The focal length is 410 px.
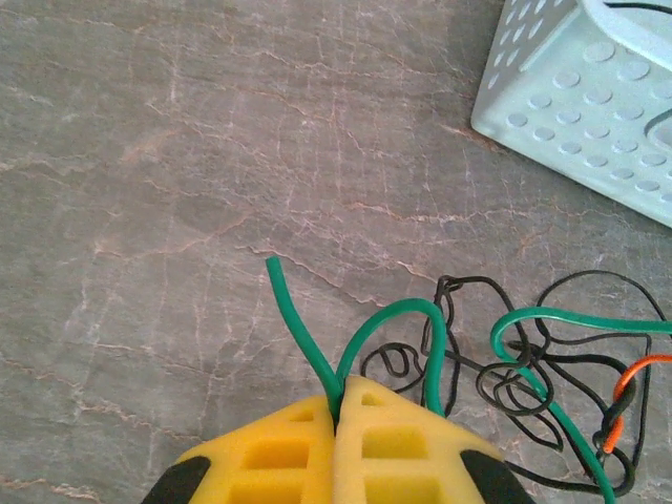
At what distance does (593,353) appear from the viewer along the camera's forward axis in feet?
0.64

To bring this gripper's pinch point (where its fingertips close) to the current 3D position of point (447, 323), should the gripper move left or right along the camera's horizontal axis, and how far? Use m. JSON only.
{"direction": "right", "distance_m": 0.051}

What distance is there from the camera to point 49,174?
16.3cm

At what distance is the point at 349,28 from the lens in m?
0.21

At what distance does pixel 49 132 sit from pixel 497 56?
206 millimetres

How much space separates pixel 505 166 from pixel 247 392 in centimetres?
16.6

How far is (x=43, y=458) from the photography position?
13.9 cm

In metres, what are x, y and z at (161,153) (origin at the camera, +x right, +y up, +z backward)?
(-0.072, 0.042, -0.176)

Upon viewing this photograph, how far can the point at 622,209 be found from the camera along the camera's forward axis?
0.22 metres

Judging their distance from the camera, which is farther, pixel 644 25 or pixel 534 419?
pixel 644 25

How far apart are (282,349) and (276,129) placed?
3.89 inches

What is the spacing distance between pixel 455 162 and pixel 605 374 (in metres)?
0.12

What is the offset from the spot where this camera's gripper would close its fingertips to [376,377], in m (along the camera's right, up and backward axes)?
(0.018, -0.017, -0.077)

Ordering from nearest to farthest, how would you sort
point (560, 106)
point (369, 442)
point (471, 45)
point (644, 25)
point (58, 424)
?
point (369, 442)
point (58, 424)
point (560, 106)
point (471, 45)
point (644, 25)

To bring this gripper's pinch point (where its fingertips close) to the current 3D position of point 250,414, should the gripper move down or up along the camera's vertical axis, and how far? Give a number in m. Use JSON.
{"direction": "down", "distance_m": 0.027}

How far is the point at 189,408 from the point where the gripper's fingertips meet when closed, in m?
0.08

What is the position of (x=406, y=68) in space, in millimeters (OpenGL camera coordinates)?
(40, 97, -216)

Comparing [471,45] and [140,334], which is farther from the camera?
[471,45]

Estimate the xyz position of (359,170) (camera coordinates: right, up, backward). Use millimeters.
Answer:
(13, 39, -194)

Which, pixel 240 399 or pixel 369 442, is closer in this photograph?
pixel 369 442

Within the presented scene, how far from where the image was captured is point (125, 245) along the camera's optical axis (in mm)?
162

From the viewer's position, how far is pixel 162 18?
19.3 centimetres

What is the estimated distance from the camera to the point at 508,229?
0.667 ft

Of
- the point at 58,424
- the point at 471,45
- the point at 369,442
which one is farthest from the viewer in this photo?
the point at 471,45

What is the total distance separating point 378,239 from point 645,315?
14.5cm

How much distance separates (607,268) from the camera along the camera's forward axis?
0.21 meters
